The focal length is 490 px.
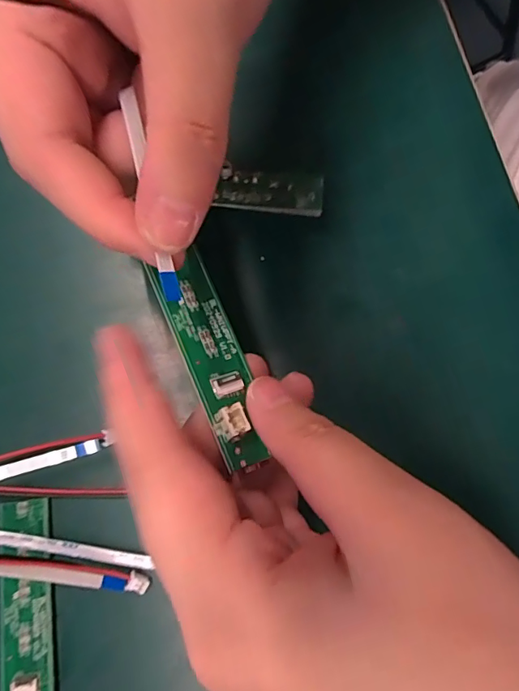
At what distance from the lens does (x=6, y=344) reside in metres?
0.204

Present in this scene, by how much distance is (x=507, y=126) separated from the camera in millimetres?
307

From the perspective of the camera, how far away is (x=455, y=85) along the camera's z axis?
0.759 feet

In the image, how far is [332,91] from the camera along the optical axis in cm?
20.8

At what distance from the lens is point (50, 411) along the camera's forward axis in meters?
0.200

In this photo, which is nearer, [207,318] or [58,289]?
[207,318]

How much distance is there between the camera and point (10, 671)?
0.534ft

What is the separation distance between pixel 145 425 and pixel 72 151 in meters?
0.068

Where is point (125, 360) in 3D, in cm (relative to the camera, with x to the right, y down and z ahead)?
(-3.2, 0.4, 12.0)

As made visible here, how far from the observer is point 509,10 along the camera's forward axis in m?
0.836

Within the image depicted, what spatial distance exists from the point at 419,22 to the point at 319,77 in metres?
0.067

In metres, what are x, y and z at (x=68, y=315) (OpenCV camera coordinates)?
(-0.078, -0.012, 0.206)

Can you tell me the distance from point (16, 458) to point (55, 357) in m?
0.050

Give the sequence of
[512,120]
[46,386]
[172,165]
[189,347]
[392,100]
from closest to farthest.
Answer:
[172,165] → [189,347] → [46,386] → [392,100] → [512,120]

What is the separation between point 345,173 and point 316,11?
2.45 inches

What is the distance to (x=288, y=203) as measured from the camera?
18.9 centimetres

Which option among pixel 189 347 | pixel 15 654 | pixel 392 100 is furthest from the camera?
pixel 392 100

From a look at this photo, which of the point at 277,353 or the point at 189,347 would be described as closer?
the point at 189,347

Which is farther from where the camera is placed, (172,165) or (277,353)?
(277,353)

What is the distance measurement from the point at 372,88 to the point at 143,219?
0.487ft

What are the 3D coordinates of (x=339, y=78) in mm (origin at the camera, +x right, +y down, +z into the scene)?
(34, -111, 208)

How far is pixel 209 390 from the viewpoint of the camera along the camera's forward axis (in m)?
0.139

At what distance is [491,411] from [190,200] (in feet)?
0.519
